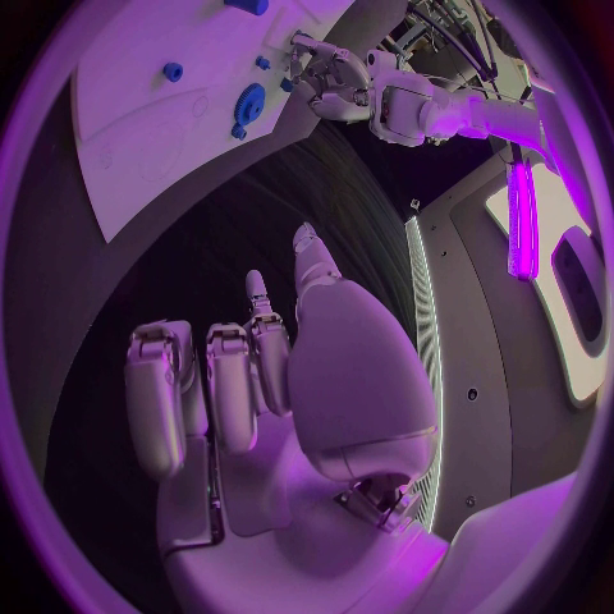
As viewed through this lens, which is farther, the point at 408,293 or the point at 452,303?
the point at 408,293

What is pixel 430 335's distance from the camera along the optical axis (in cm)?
130.2

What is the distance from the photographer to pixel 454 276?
129.7cm

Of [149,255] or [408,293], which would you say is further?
[408,293]

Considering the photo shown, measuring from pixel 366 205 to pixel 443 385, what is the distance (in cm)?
149.3

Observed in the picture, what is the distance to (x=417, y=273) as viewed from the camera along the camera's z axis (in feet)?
5.708

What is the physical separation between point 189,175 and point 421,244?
2.456m

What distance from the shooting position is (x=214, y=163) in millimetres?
256

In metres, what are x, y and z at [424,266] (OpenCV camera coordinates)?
(1.435, -0.377, 1.700)

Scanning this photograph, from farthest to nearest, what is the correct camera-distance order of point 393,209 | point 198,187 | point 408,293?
point 393,209 > point 408,293 > point 198,187

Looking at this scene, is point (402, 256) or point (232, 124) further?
point (402, 256)

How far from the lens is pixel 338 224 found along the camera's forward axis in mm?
1133

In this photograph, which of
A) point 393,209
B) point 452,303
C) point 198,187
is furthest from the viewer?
point 393,209

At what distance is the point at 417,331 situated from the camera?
1422 millimetres

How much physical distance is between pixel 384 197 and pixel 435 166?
0.904 m

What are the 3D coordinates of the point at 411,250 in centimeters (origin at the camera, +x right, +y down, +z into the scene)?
(147.0, -61.0, 198.9)

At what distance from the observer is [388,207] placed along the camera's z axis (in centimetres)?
200.0

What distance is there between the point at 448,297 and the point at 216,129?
188.9 centimetres

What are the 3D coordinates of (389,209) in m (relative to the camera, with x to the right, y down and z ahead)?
(1.190, -1.059, 2.013)

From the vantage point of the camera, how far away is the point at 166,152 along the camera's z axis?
0.443 ft

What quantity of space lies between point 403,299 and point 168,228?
5.619 feet

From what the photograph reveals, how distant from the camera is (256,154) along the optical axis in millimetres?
380

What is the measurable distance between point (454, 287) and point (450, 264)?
26.0 cm
